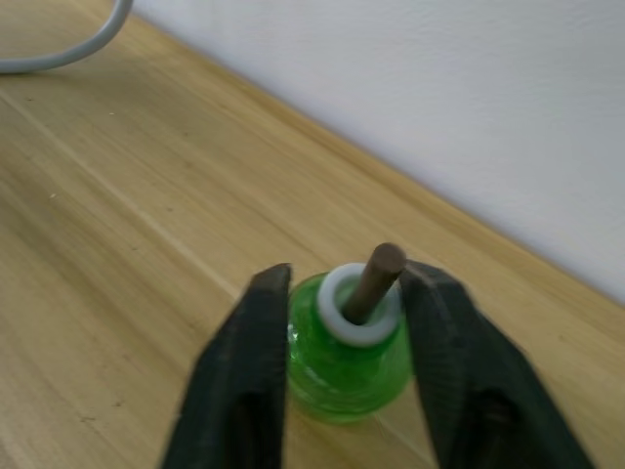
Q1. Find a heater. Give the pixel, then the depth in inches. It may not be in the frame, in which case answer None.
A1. None

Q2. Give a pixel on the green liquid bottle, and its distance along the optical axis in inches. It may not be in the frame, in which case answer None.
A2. x=341, y=375, 3.9 inches

